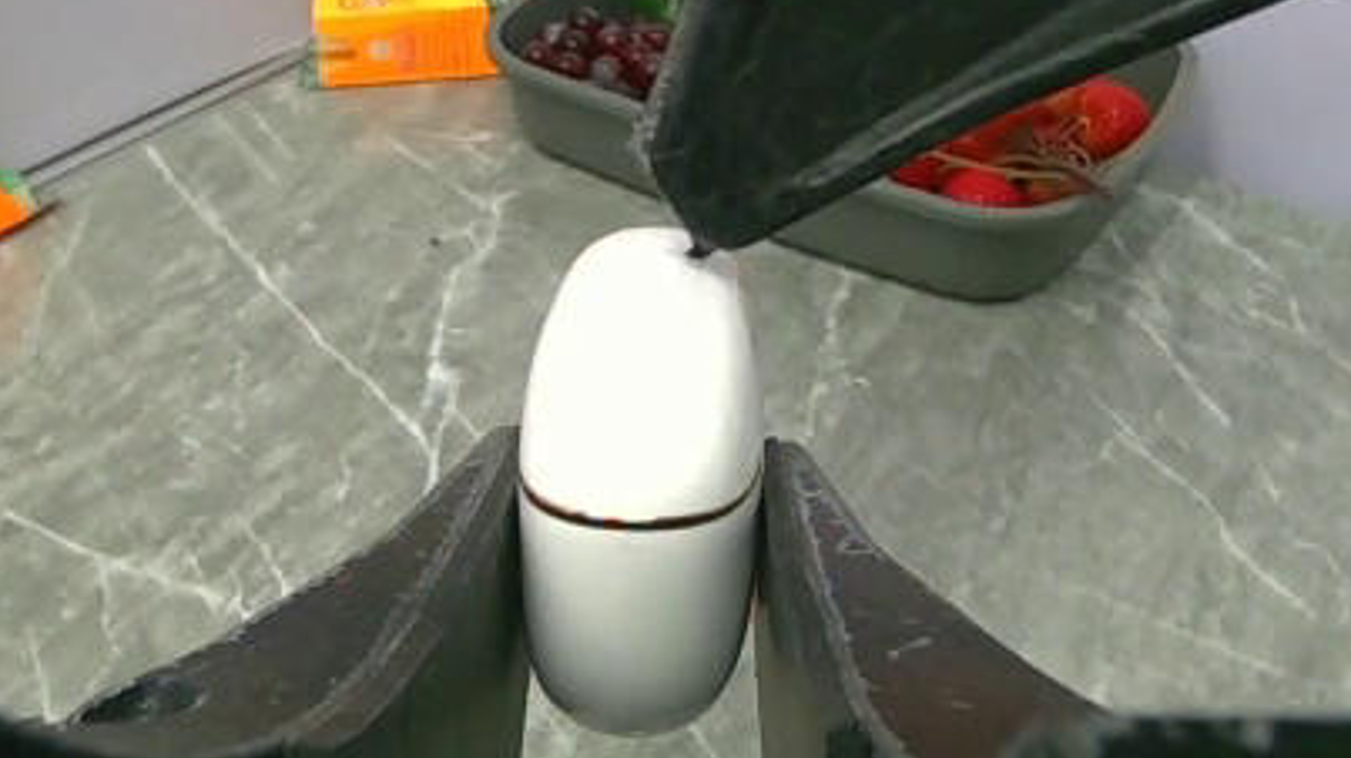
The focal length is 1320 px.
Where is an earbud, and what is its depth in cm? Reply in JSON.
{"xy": [638, 444], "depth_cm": 11.5}
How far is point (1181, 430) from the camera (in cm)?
55.7
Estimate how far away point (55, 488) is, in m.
0.524
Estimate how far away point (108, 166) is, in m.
0.714
